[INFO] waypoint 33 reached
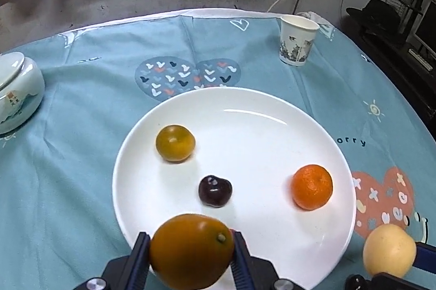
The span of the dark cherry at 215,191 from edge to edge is 0.033 m.
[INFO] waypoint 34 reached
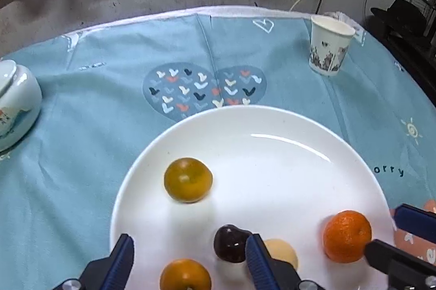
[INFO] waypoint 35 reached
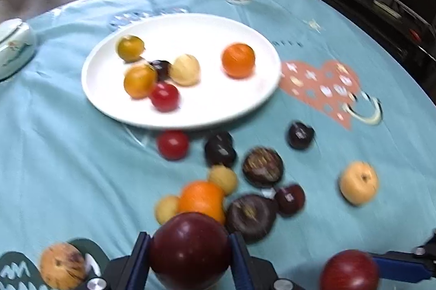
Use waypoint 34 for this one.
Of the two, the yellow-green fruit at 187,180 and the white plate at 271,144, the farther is the white plate.
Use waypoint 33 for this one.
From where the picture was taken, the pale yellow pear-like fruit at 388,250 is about 0.108 m away.
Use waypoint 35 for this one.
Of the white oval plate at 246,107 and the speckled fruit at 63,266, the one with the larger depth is the white oval plate.
